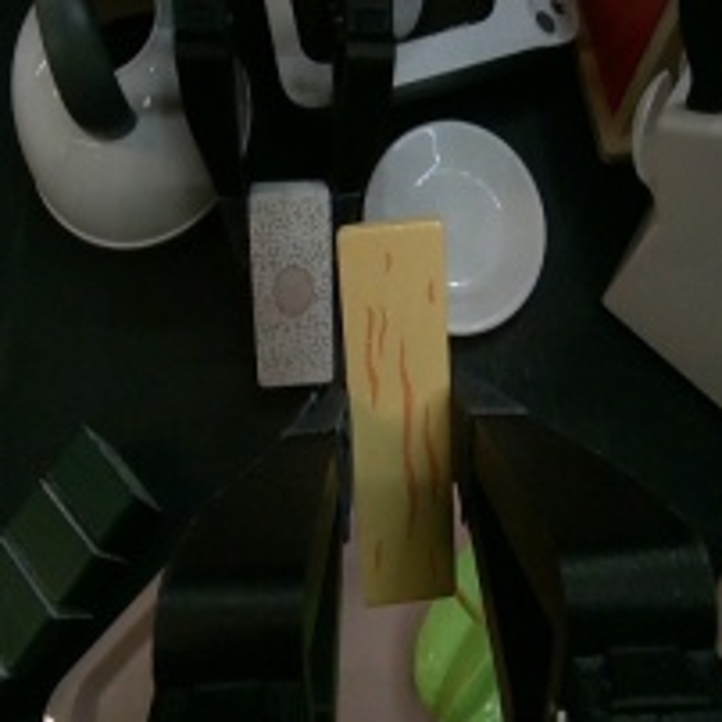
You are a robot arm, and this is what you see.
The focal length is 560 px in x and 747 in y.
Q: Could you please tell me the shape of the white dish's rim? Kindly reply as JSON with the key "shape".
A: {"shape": "round"}
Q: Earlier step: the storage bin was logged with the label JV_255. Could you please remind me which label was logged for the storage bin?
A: It was JV_255.
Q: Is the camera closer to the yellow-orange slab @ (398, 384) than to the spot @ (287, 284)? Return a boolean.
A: true
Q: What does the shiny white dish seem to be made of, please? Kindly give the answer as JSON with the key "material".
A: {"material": "glazed ceramic or glossy plastic"}
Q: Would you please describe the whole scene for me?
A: Dark gripper jaws hold a pale yellow block with reddish-brown streaks above a dark surface. Around it are a speckled block, a shiny white dish, a rounded white vessel with a dark handle, some dark green blocks and a pale pink tray-like item with something bright green over it. Another pair of dark fingers reaches in from the top, and the lighting is dim.
